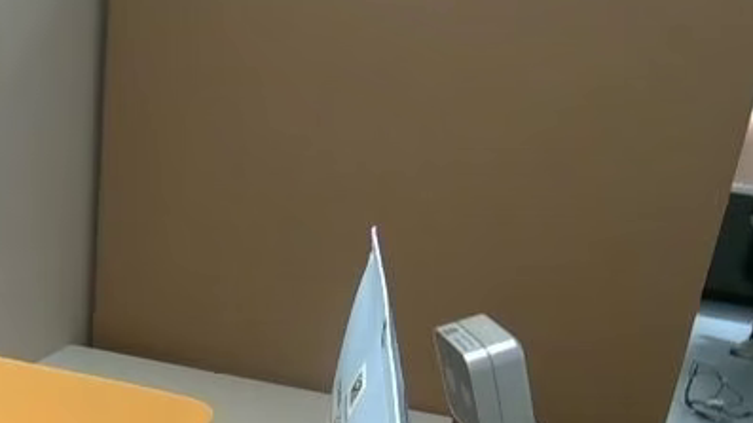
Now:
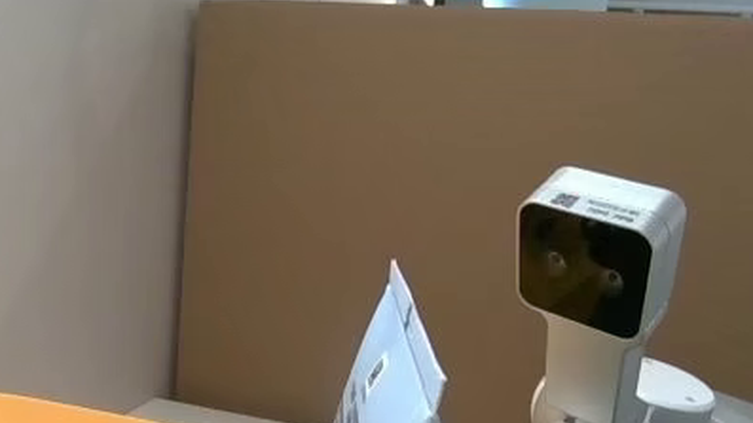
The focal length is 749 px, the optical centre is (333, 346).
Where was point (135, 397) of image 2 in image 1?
[48, 343]
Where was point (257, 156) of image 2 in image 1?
[175, 93]
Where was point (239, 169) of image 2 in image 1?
[157, 106]
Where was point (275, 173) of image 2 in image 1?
[195, 112]
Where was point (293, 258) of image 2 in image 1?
[212, 202]
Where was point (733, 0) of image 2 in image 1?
out of view
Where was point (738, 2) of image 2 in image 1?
out of view
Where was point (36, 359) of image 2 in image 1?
out of view
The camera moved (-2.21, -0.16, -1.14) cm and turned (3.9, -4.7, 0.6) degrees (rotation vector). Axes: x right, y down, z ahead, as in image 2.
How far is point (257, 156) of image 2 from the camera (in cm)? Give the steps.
Match in image 1: (175, 93)
Lens distortion: small
Without the rotation = (175, 93) rotated by (-3.9, 4.7, -0.6) degrees = (238, 153)
Disparity in x = 238 - 257 = -19 px
Pixels from centre = 238 - 333 = -95 px
Depth = (focal length * move right - pixels from centre * move ahead) / disparity = (749 * (-2.21) - (-95) * (-1.14)) / (-19) = (-1655.29 - 108.3) / (-19) = -1763.59 / (-19) = 92.8 cm
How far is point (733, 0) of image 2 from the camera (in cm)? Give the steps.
Match in image 1: out of view, so can't triangulate
Estimated depth ~ 392.5 cm
